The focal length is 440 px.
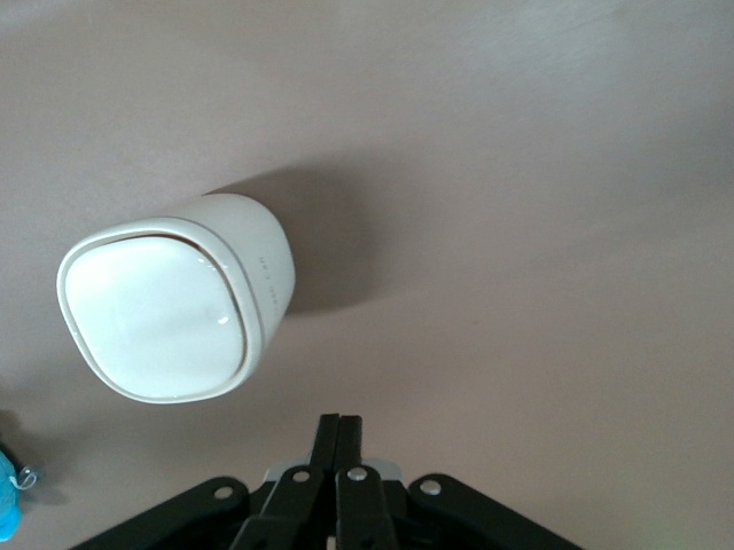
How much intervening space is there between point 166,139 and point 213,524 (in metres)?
0.37

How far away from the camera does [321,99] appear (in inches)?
14.17

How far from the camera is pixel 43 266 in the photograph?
1.448ft

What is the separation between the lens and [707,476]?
45.1 cm

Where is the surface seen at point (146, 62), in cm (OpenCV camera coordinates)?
(-18.7, -17.7, 36.2)

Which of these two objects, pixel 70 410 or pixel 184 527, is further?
pixel 70 410

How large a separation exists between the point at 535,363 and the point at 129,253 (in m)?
0.36

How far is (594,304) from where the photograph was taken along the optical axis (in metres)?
0.40

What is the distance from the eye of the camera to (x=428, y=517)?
97mm

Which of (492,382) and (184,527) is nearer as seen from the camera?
(184,527)

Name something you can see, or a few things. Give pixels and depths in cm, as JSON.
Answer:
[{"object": "trash can", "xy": [172, 303], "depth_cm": 27.9}]

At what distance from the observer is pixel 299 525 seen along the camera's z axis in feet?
0.30

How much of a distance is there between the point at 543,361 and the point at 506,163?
19.3cm

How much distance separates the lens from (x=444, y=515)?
93mm

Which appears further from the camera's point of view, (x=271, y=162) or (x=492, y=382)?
(x=492, y=382)

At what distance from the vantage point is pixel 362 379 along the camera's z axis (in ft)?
1.48

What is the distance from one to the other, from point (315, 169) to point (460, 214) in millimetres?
131

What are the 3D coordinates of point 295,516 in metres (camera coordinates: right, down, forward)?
(-0.016, 0.051, 0.093)
